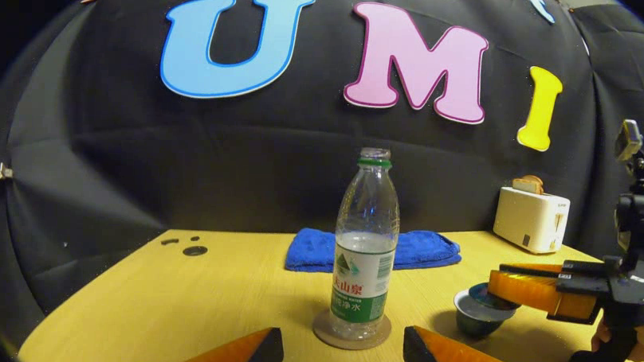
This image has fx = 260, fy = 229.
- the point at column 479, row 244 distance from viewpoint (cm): 54.3
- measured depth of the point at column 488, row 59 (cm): 48.8
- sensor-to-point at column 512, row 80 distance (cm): 50.4
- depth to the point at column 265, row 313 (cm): 29.2
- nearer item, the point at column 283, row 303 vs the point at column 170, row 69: point at column 283, row 303
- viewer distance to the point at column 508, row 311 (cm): 19.1
